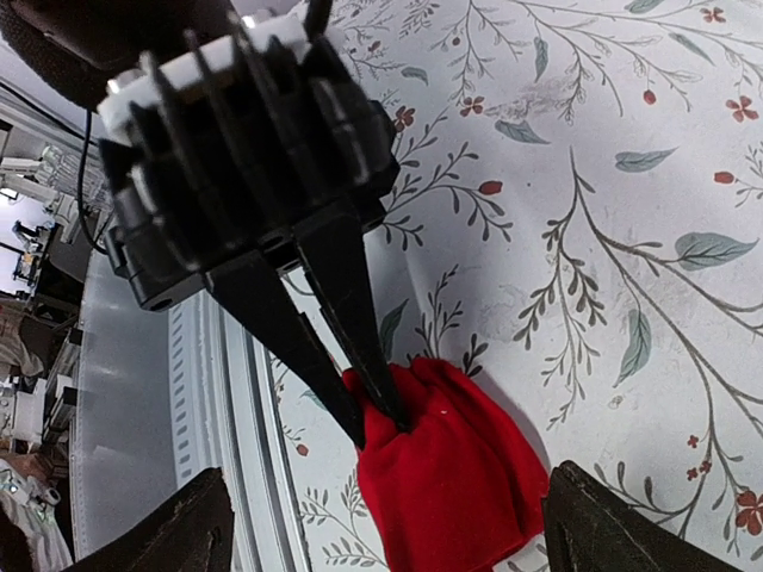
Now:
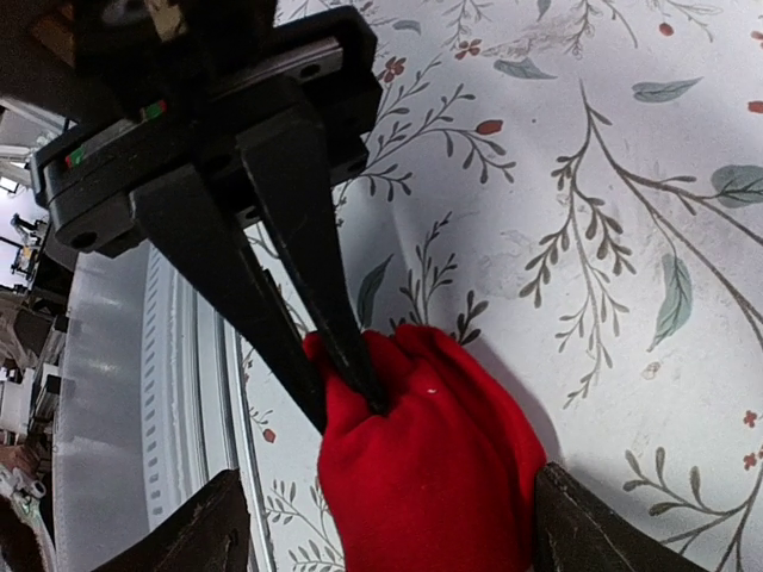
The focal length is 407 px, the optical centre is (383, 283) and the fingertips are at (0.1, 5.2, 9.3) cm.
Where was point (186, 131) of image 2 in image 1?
[254, 227]
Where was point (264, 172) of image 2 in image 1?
[316, 257]
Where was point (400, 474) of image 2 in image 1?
[422, 479]
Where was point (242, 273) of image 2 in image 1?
[301, 333]
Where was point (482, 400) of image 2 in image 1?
[487, 421]
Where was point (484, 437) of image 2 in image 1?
[486, 452]
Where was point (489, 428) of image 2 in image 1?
[490, 445]
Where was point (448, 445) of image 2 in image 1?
[459, 459]
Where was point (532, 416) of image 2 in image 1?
[527, 434]
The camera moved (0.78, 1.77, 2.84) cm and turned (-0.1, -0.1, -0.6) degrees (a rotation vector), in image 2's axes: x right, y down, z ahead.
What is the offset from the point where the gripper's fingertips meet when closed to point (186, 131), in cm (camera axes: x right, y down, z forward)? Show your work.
In image 1: (254, 227)
Lens distortion: too large to triangulate
Depth by eye ≈ 8.0 cm
Right of the camera ≈ -4.4 cm
Down from the camera ≈ -3.4 cm
From the fingertips = (right, down, depth) − fingertips = (-4.4, -3.4, 8.0) − (0.1, 5.2, 9.3) = (-4.5, -8.6, -1.3) cm
Between the fingers? no
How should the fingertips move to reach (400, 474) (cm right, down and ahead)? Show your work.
In image 1: (422, 479)
Lens distortion: too large to triangulate
Depth by eye ≈ 8.2 cm
Right of the camera ≈ 0.4 cm
Down from the camera ≈ 4.2 cm
From the fingertips = (right, down, depth) − fingertips = (0.4, 4.2, 8.2) − (0.1, 5.2, 9.3) = (0.3, -1.0, -1.1) cm
Between the fingers? maybe
